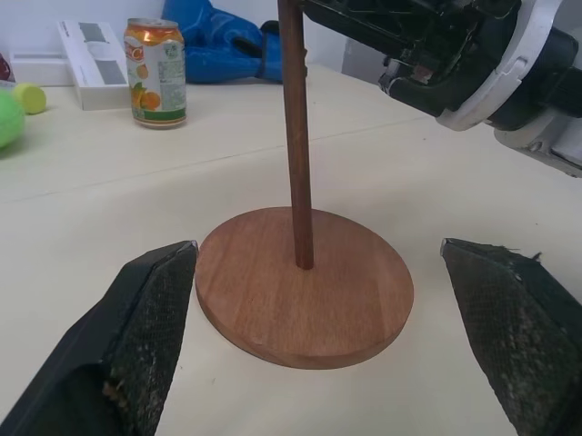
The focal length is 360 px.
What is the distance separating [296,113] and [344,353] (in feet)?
0.40

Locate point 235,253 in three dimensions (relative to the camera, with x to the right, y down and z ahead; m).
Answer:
(-0.037, 0.023, 0.234)

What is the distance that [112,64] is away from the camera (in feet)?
1.61

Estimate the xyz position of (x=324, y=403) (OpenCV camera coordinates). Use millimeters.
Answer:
(15, 88, 167)

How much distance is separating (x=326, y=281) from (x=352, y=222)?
0.07 metres

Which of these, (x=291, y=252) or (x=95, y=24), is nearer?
(x=291, y=252)

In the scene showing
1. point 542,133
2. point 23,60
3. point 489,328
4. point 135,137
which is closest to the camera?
point 489,328

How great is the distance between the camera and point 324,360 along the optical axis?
181 mm

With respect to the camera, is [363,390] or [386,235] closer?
[363,390]

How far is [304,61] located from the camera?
0.16 meters

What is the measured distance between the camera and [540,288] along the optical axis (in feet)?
0.22

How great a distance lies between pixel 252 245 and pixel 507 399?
0.18m

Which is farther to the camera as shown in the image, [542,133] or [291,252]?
[291,252]

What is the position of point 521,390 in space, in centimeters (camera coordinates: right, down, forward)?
(4.5, 3.4, 6.9)

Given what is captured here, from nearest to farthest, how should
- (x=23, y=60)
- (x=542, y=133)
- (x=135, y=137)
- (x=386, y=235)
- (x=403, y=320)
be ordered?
(x=542, y=133) < (x=403, y=320) < (x=386, y=235) < (x=135, y=137) < (x=23, y=60)

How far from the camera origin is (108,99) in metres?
0.46

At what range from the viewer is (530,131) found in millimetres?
158

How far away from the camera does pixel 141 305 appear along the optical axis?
0.215 ft

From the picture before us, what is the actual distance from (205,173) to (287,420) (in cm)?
24.7

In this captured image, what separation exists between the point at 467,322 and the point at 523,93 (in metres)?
0.11

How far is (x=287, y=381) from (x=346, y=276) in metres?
0.08

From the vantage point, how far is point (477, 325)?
84 mm

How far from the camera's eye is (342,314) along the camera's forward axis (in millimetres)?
202
